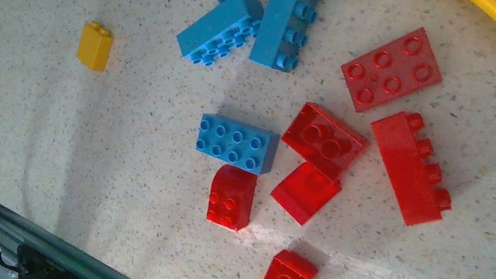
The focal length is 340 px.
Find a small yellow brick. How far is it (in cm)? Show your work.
Location: (94, 45)
Edge pixels: (88, 67), (101, 24)
Span in pixels = sqrt((101 - 88)^2 + (67 - 24)^2) = 45 px
Real span ≈ 4.6 cm
Depth = focal length * real span / span in pixels = 340 * 4.6 / 45 = 34.8 cm
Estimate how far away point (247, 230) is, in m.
0.293
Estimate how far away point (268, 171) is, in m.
0.270
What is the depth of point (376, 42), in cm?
21.6
